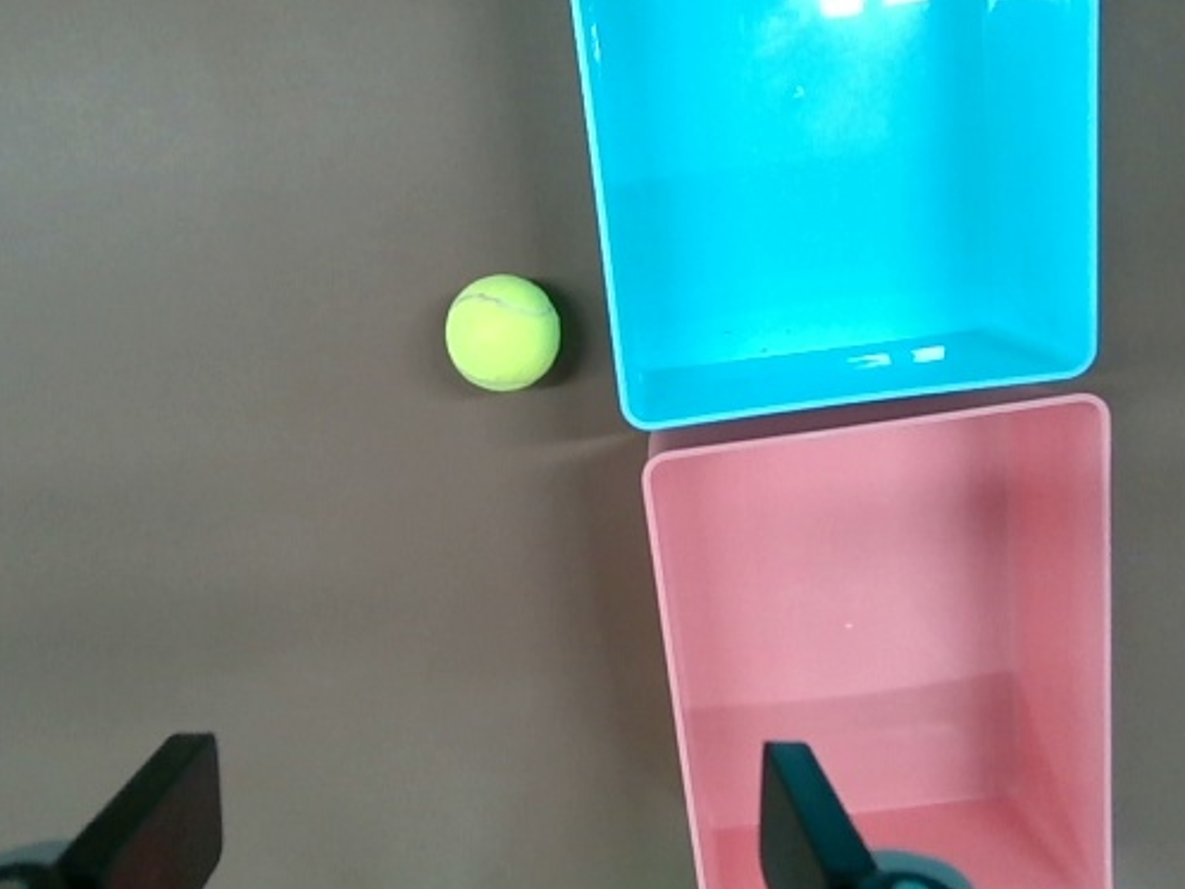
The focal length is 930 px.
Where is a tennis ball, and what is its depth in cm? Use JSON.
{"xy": [501, 320], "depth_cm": 51.0}
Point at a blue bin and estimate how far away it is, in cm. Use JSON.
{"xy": [835, 41], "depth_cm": 52.6}
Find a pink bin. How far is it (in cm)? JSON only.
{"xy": [883, 594], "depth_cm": 60.7}
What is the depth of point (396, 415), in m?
0.586
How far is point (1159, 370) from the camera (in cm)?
56.1
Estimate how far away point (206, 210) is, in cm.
55.8
